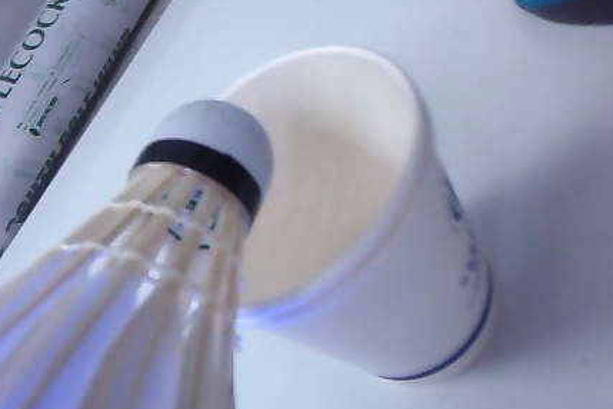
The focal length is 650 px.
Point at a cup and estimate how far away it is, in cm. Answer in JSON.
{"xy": [390, 246], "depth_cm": 13.4}
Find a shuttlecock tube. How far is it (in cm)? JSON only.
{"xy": [35, 102], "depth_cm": 47.4}
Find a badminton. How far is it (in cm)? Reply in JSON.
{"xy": [97, 395], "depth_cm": 7.6}
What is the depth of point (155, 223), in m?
0.10
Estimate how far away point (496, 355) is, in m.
0.20
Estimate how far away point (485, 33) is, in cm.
26.2
